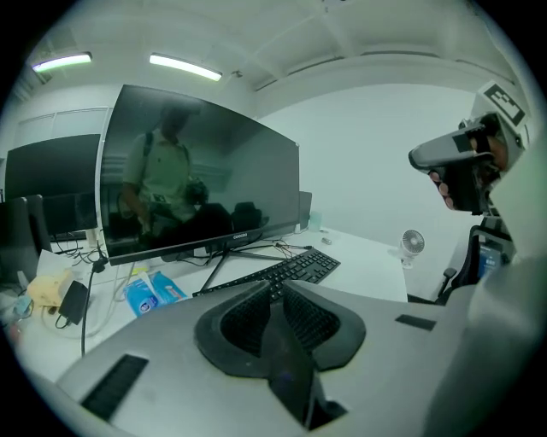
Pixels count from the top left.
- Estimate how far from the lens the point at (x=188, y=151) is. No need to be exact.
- I'd estimate 9 in.
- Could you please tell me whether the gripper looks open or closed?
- The gripper looks closed or nearly closed, with its two dark fingers close together.
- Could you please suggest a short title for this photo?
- Gripper's view of an office desk
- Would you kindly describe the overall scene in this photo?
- This is a wide-angle view of a bright office with white walls and ceiling lights, seen from just above a gripper. A large dark screen stands on a white desk with a black keyboard, blue packets and some cables, and a person is reflected in the screen. Another dark screen is on the left, while a small white fan and a chair can be seen on the right.
